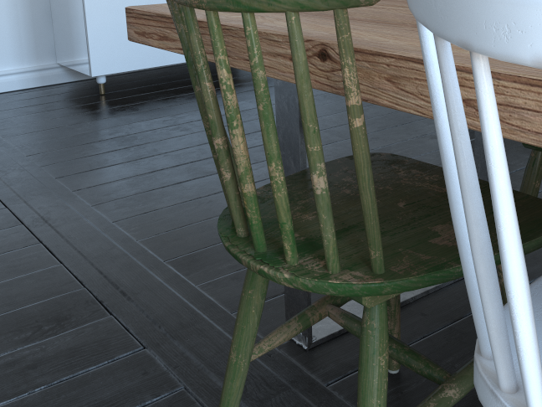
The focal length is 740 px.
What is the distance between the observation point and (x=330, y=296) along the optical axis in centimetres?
129

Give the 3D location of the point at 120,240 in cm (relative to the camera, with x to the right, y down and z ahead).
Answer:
(-42, 10, 215)

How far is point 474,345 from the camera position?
1551 millimetres

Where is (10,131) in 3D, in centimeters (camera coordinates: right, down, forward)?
(-115, -32, 332)

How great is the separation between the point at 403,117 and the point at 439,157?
574 mm

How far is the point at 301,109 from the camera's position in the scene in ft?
2.63

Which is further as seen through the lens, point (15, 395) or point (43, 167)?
point (43, 167)

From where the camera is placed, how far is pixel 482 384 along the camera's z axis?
28.1 inches

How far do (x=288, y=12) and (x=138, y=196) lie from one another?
1.79 metres

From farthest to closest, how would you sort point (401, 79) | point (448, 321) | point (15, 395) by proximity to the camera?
point (448, 321) → point (15, 395) → point (401, 79)

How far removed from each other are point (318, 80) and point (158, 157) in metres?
2.04

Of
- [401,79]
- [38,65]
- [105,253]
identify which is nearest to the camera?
[401,79]

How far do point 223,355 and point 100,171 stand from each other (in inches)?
53.0

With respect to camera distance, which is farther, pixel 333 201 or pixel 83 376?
pixel 83 376

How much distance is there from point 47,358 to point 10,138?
5.99 feet

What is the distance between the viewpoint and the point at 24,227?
90.0 inches

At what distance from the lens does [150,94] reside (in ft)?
12.8

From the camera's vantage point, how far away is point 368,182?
826 millimetres

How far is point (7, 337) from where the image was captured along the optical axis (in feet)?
5.60

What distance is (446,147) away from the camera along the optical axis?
67cm

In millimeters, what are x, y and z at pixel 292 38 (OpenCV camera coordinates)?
(22, -171, 759)

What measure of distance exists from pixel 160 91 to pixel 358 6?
334cm

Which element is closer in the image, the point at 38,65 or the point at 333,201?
the point at 333,201
